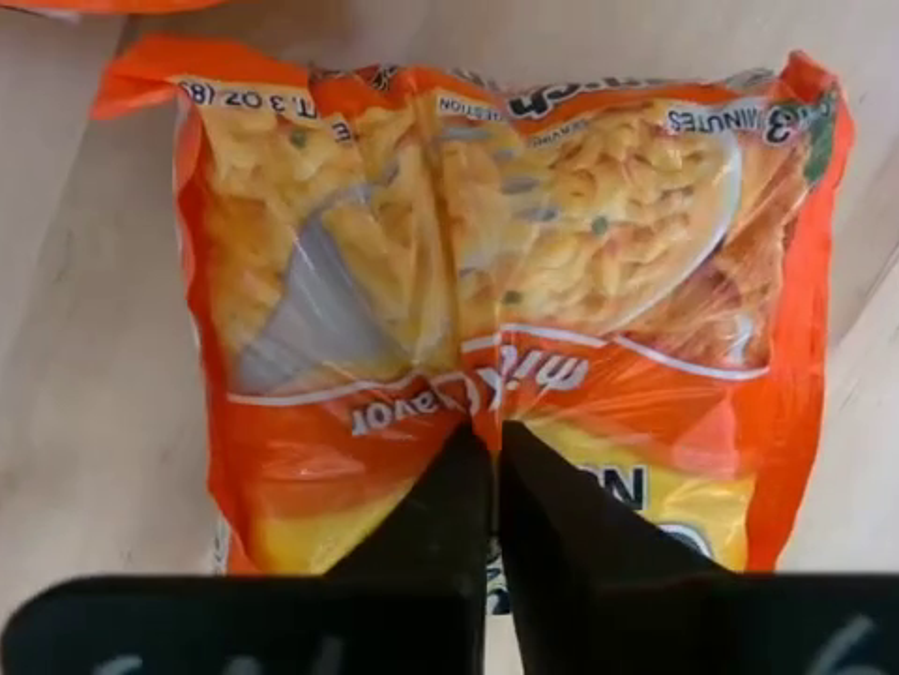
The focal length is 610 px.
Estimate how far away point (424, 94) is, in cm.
9.3
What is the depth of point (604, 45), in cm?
11.8
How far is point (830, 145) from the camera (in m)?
0.105
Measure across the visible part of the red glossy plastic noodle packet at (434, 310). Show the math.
Physical size ≈ 11.5 cm
Endpoints: (190, 304), (825, 321)
Size in the image = √((825 − 190)² + (321 − 304)²) = 635 px
